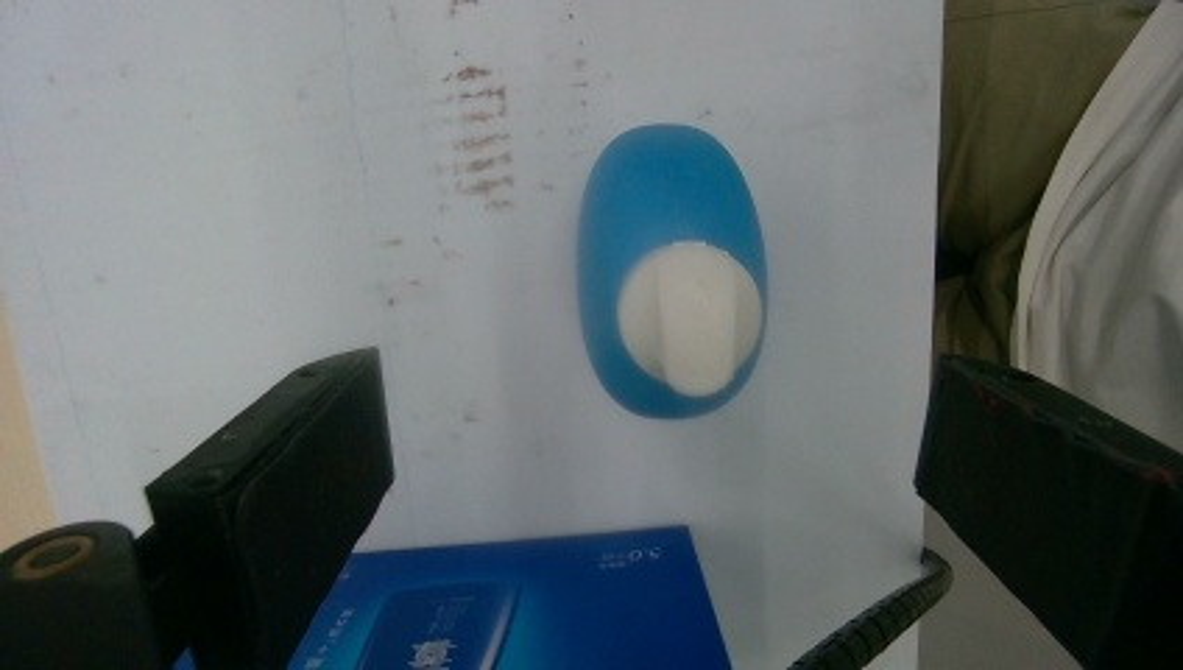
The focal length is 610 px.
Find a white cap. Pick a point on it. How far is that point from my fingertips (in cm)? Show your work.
Where the fingertips would meet: pixel (643, 376), depth ~ 11.4 cm
White cap: pixel (687, 308), depth ~ 13.0 cm
Forward = object depth - fingertip depth = 13.0 - 11.4 = 1.6 cm
Right of the fingertips ~ 1.1 cm
Down from the fingertips ~ -1.4 cm
Distance = sqrt(forward**2 + right**2 + down**2) = sqrt(1.6**2 + 1.1**2 + (-1.4)**2) = 2.4 cm
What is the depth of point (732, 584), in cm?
35.6
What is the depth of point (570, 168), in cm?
31.3
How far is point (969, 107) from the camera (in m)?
0.422
